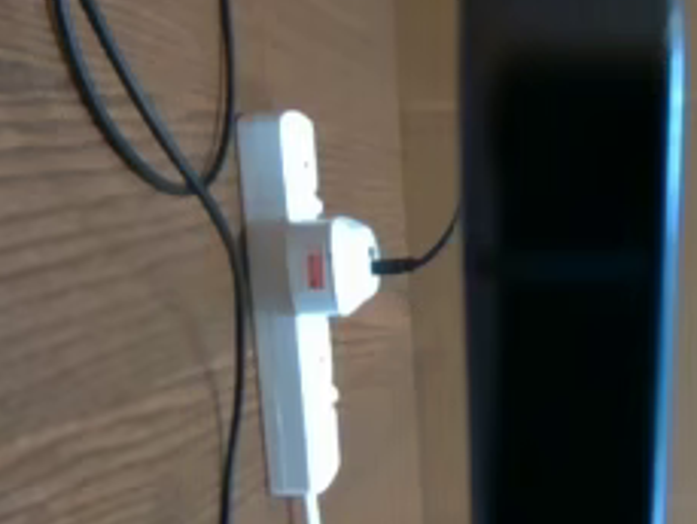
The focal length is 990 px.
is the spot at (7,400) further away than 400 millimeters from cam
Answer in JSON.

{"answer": false}

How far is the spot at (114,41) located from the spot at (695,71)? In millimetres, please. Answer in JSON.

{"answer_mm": 618}

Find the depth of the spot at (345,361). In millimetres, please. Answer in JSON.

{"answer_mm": 710}

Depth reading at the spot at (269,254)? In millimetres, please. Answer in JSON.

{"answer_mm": 529}

